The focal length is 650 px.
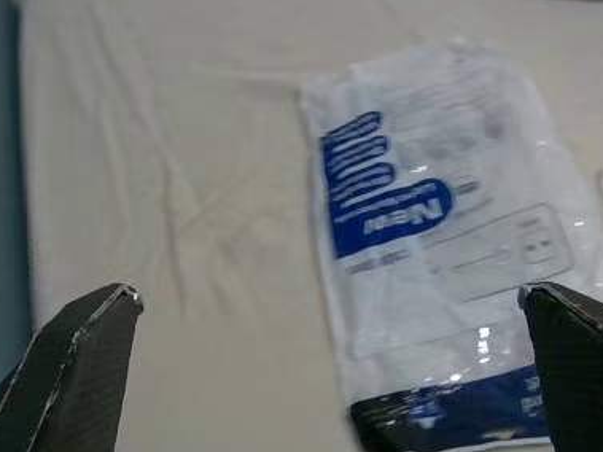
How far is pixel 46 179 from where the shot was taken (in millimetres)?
606

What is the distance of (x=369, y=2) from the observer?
0.616 meters

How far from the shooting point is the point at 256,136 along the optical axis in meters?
0.564

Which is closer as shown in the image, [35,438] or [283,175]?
[35,438]

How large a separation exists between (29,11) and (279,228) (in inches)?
19.49

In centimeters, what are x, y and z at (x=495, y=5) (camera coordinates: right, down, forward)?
(16.3, -18.5, 55.6)

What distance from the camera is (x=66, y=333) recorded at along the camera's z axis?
0.084 meters

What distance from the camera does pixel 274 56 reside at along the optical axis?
615 millimetres

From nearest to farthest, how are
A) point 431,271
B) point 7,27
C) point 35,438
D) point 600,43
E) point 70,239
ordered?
point 35,438
point 431,271
point 600,43
point 70,239
point 7,27

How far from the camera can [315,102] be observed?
1.832 feet

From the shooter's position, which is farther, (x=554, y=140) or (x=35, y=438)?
(x=554, y=140)

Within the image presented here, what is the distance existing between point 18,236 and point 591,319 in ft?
1.876

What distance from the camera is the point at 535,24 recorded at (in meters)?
0.528

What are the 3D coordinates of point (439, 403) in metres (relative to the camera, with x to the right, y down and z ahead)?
(0.082, 0.106, 0.390)

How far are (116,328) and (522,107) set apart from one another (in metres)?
0.437

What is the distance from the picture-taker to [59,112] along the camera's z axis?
2.161 ft

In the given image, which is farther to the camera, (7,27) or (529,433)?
(7,27)

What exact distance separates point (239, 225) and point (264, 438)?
0.567 feet

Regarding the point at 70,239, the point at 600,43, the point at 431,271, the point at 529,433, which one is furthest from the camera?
the point at 70,239

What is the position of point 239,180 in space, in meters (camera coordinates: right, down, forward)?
(-0.052, -0.037, 0.543)

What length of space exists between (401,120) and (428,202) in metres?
0.082

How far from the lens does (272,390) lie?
0.431m
